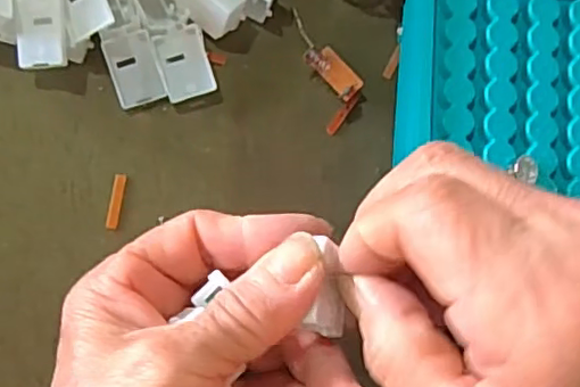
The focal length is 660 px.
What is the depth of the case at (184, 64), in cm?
26.5
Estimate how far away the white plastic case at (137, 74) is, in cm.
26.5
